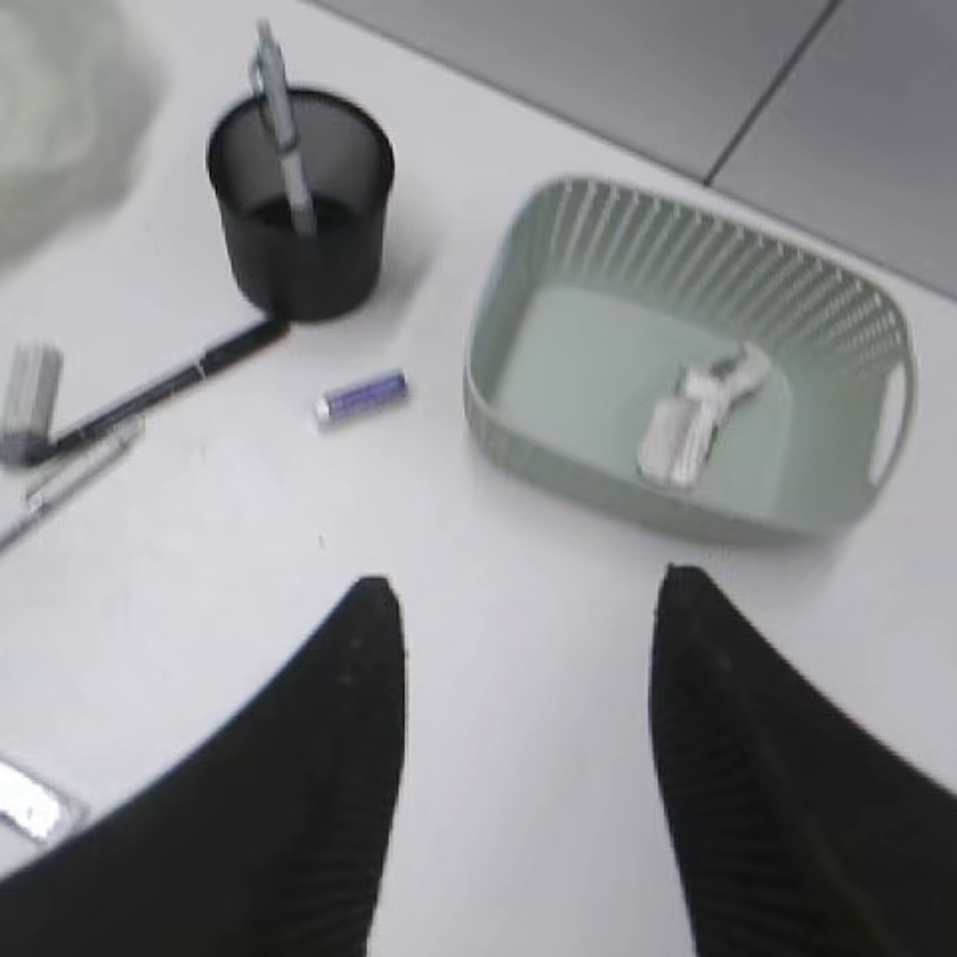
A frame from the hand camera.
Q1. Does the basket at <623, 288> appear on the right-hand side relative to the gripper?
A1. Yes.

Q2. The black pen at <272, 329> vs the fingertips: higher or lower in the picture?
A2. The black pen at <272, 329> is higher in the picture.

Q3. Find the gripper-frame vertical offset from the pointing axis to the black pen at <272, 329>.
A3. Shift 8.6 cm down.

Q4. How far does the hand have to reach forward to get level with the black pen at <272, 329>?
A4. Roughly 39.4 cm.

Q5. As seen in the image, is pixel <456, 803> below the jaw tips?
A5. Yes.

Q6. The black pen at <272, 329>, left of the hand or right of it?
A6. The black pen at <272, 329>? left.

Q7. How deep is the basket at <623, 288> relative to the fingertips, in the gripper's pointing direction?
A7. 43.8 cm from the fingertips.

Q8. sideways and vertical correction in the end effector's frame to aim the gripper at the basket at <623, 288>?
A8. It's 5.8 cm right and 7.6 cm down in the gripper's frame.

